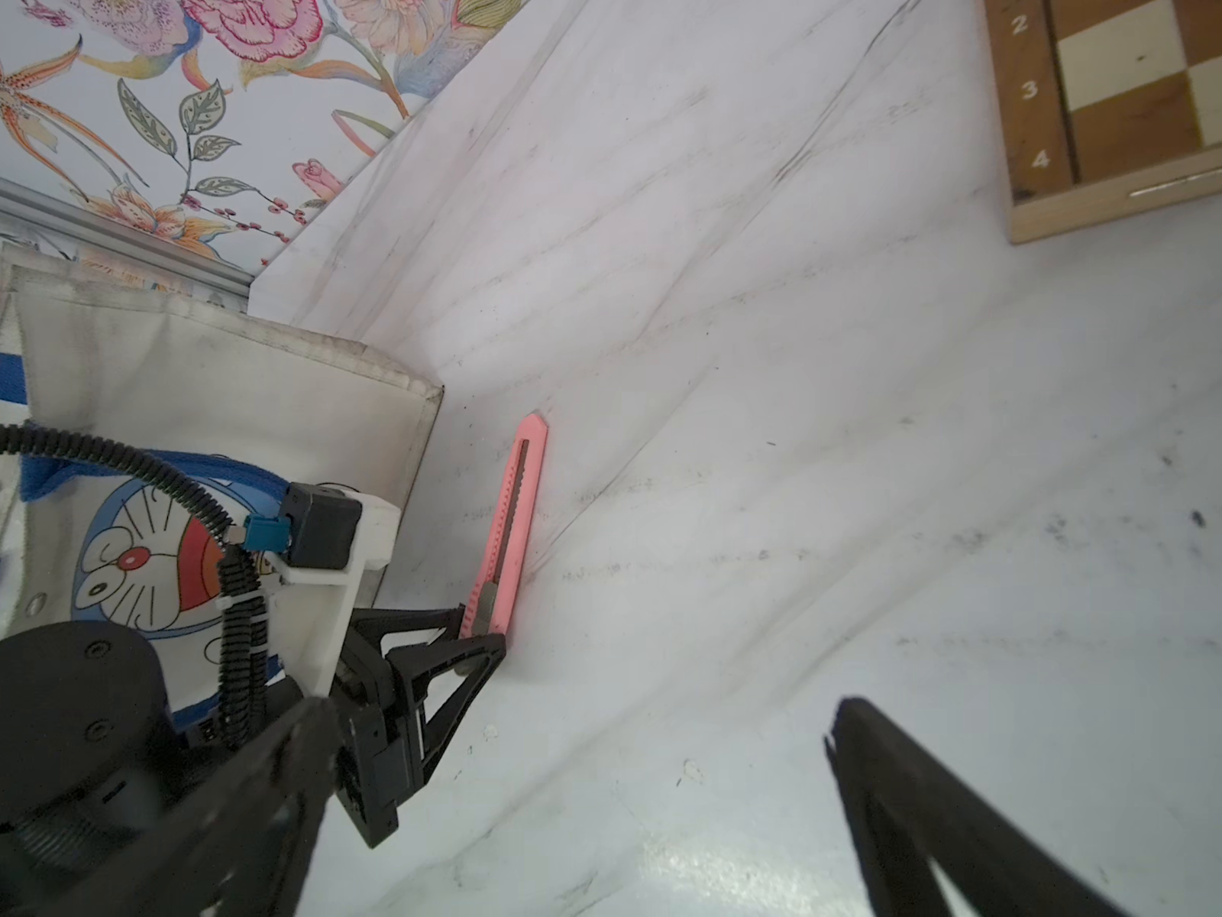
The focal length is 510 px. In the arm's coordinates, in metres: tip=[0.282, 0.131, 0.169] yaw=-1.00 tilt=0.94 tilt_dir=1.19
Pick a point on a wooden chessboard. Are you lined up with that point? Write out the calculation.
Wooden chessboard: at (1159, 100)
Going straight down, the gripper lands at: (818, 652)
Offset right in the image ≈ 0.124 m
Offset up in the image ≈ 0.158 m
Image right, in the arm's axes = (cos(yaw), sin(yaw)) = (cos(-1.00), sin(-1.00)) = (0.540, -0.841)
Image up, in the arm's axes = (-sin(yaw), cos(yaw)) = (0.841, 0.540)
Move = offset right × image right + offset up × image up = 0.124 × (0.540, -0.841) + 0.158 × (0.841, 0.540) = (0.200, -0.019) m
New position = tip + move = (0.282, 0.131) + (0.200, -0.019) = (0.482, 0.112) m
Distance to move = √(0.200² + (-0.019)²) = 0.201 m
Lined up (within 0.02 m)? 0.201 ≥ 0.02, so no
